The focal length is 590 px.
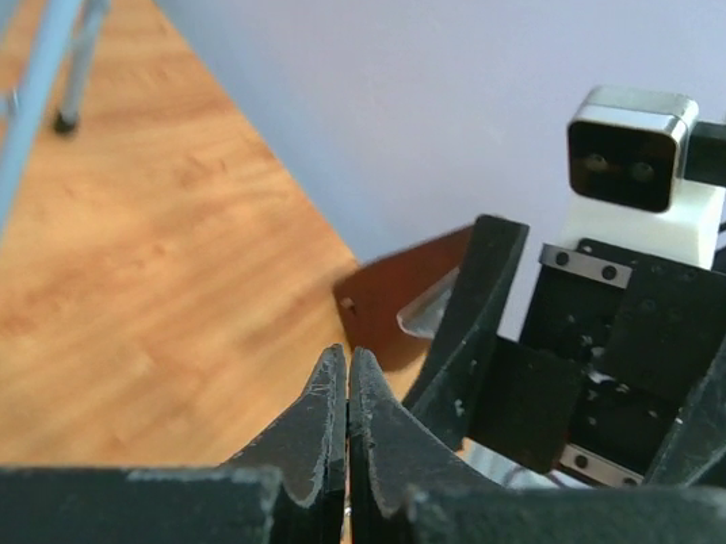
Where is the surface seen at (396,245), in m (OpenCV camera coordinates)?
(0.043, -0.035, 0.777)

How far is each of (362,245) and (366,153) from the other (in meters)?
0.123

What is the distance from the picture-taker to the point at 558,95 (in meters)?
0.650

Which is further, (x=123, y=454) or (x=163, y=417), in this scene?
(x=163, y=417)

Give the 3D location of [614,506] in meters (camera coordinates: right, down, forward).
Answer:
(0.015, 0.014, 0.033)

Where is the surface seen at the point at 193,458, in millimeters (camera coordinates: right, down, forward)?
(-123, 135, 418)

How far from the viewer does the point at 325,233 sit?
2.359 feet

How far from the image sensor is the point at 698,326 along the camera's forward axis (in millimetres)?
211

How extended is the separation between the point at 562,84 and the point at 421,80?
0.159 meters

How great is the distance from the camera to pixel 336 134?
0.759 m

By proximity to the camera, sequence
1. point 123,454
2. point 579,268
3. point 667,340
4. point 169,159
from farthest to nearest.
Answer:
point 169,159, point 123,454, point 579,268, point 667,340

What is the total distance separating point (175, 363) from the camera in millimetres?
454

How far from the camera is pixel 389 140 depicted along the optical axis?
2.417ft

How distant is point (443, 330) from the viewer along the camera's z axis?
0.230 m

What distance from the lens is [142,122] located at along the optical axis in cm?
58.6

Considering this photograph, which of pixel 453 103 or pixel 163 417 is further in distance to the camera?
pixel 453 103

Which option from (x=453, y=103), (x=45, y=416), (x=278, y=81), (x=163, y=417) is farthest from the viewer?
(x=278, y=81)

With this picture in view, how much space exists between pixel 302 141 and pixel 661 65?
423mm

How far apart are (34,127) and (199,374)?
0.232m

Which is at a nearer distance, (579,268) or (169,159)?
(579,268)

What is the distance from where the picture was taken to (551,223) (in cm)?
69.4

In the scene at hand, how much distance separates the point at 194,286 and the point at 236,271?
59 mm

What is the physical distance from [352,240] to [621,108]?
58.5 cm
